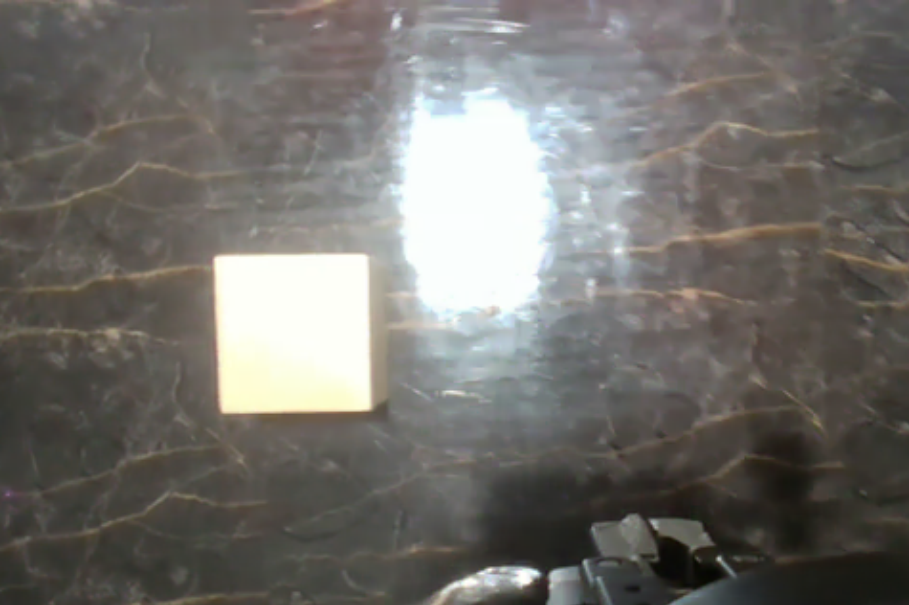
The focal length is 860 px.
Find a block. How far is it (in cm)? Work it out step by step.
Pixel: (299, 303)
Edge pixels: (301, 255), (301, 412)
Size in pixels = 412 - 255 = 157 px
Physical size ≈ 6.0 cm
Depth = focal length * physical size / size in pixels = 860 * 6.0 / 157 = 32.9 cm
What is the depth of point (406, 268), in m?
0.389
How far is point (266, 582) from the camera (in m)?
0.390
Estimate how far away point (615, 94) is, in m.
0.386
